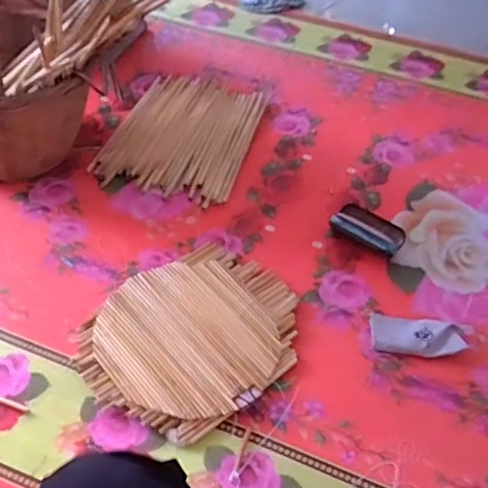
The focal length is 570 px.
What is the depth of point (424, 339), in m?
1.087
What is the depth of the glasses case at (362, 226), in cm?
124.1
